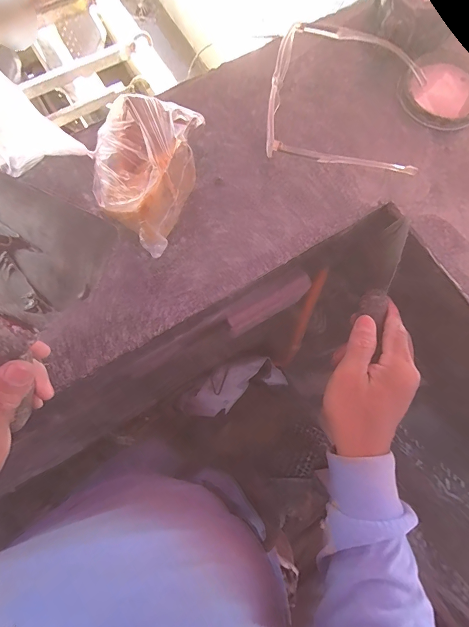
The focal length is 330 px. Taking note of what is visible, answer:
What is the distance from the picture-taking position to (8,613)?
0.600 ft

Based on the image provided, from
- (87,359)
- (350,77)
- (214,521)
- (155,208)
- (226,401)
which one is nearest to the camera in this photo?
(155,208)

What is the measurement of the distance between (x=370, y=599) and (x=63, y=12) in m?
1.90

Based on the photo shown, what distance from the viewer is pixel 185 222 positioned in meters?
0.31

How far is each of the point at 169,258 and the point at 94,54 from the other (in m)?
1.64

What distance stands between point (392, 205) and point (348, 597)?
337mm

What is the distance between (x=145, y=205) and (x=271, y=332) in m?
1.03

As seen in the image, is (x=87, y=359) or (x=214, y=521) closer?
(x=87, y=359)

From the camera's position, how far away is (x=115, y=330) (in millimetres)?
287

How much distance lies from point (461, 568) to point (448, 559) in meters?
0.03

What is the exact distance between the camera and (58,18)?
1.32 metres

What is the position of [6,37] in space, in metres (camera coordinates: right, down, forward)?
(-0.907, -1.098, 1.327)

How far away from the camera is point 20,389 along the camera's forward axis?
0.21 meters

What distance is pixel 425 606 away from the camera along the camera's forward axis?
0.25 m

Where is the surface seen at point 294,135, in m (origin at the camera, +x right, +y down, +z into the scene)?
(0.060, -0.178, 0.334)

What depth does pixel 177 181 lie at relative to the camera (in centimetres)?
26.7

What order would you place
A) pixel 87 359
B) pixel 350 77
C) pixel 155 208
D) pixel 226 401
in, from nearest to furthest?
pixel 155 208 < pixel 87 359 < pixel 350 77 < pixel 226 401

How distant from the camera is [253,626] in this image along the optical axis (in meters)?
0.25

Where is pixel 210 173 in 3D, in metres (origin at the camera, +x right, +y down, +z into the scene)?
(-0.024, -0.137, 0.326)

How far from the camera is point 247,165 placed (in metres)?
0.33

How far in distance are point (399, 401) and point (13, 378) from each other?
0.925 ft

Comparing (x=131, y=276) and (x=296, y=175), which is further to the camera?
(x=296, y=175)

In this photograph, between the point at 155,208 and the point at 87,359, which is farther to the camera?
the point at 87,359
